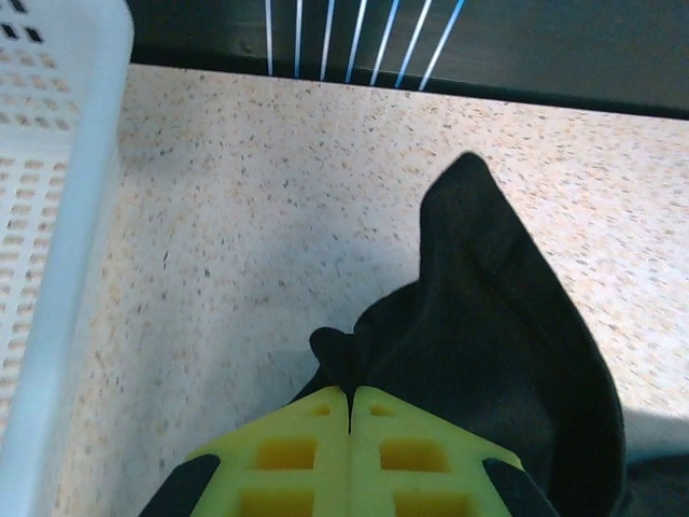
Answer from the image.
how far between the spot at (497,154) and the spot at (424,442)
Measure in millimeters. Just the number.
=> 269
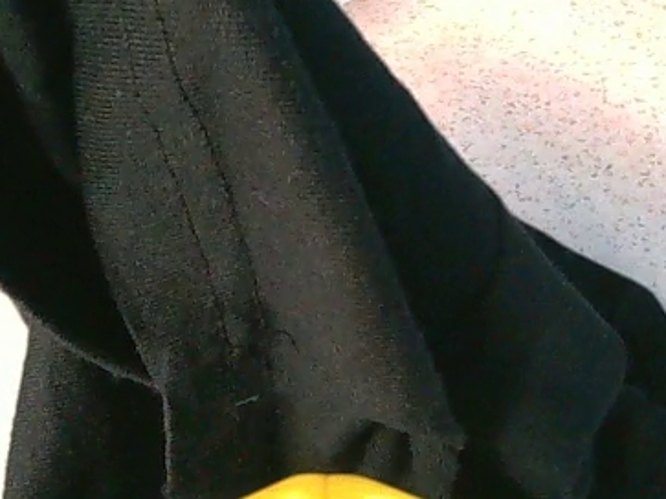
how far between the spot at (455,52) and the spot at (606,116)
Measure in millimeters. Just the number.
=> 123
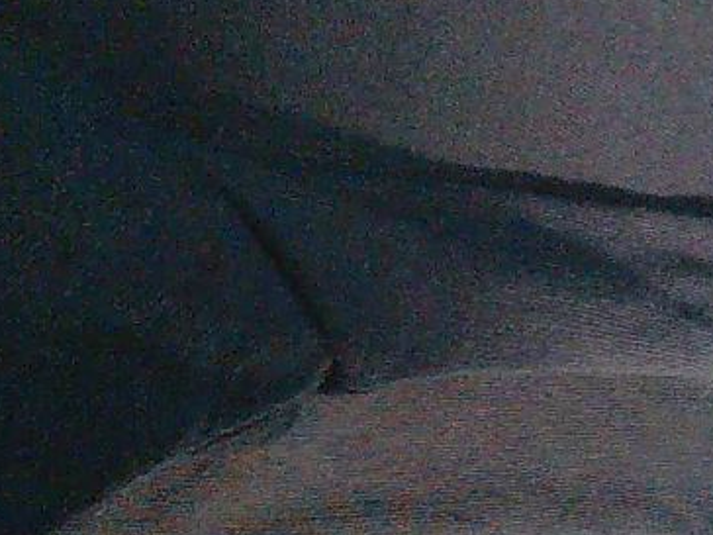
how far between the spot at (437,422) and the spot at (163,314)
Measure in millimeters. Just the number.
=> 57
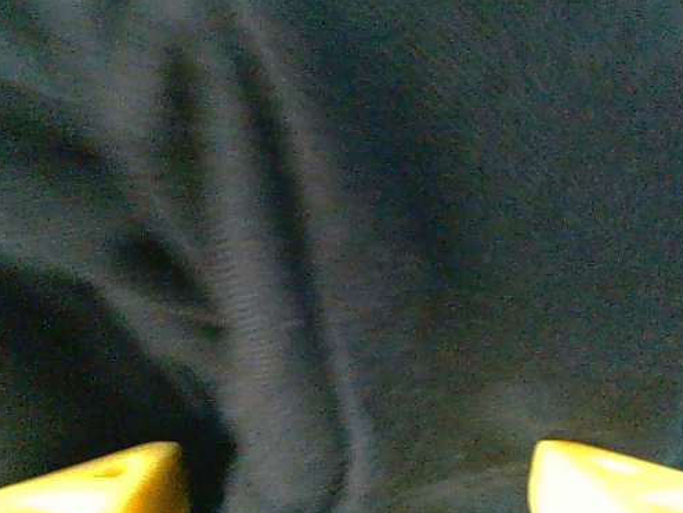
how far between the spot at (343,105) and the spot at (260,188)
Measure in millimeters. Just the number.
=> 14
